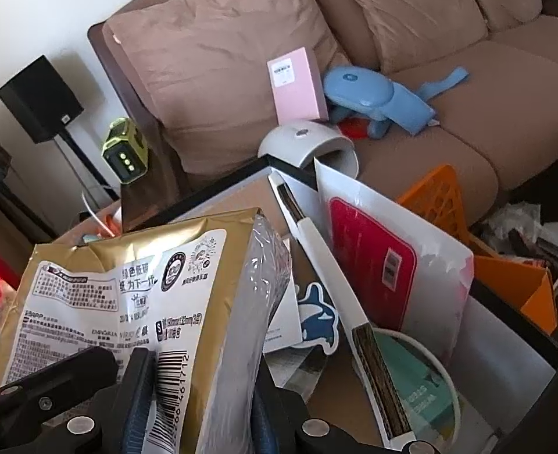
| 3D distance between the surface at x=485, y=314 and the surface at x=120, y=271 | 19.8 cm |
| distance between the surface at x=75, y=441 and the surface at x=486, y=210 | 79.6 cm |
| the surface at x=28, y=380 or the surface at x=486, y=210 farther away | the surface at x=486, y=210 |
